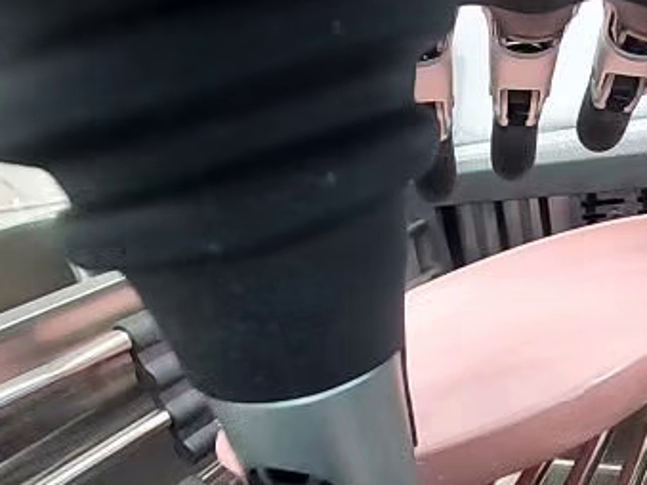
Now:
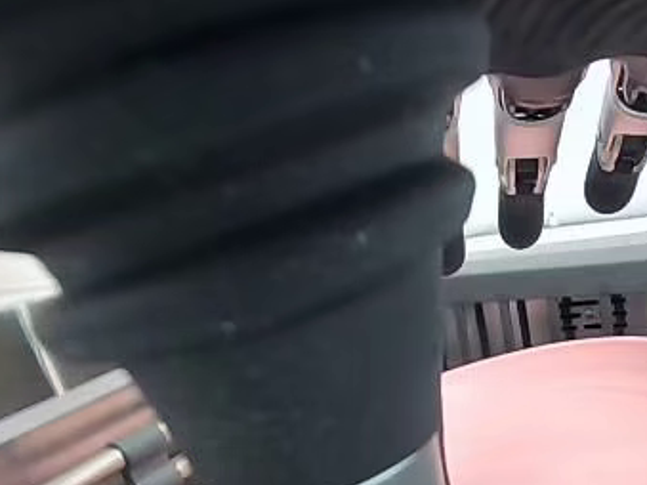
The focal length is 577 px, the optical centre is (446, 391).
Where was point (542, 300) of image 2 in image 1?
[565, 197]
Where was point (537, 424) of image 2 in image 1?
[548, 323]
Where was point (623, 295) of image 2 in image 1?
out of view
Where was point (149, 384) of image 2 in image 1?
on the gripper
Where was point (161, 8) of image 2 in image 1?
on the gripper
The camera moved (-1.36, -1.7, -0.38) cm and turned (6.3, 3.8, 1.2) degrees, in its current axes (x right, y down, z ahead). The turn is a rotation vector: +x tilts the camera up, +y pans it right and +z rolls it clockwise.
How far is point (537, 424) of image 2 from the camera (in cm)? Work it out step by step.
Same point in image 1: (548, 323)
Lens distortion: small
Corrected for the turn = (548, 323) rotated by (-6.3, -3.8, -1.2) degrees = (508, 385)
Parallax in y = 385 - 424 = -39 px
Pixels from centre = 385 - 391 = -6 px
Depth = (focal length × move down - pixels from centre × move ahead) / parallax = (577 × (-1.7) - (-6) × (-0.38)) / (-39) = (-980.9 - 2.28) / (-39) = -983.18 / (-39) = 25.2 cm
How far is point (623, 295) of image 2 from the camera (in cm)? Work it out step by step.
Same point in image 1: out of view, so can't triangulate
Estimated depth ≈ 28.9 cm
